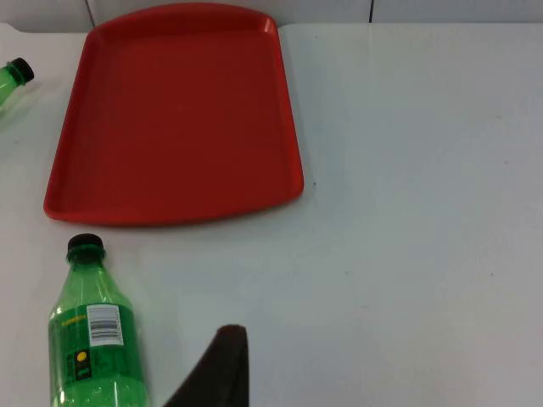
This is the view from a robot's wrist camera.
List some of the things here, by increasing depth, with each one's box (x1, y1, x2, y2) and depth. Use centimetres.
green plastic bottle: [48, 234, 148, 407]; 36.1 cm
red tray: [44, 3, 303, 226]; 61.2 cm

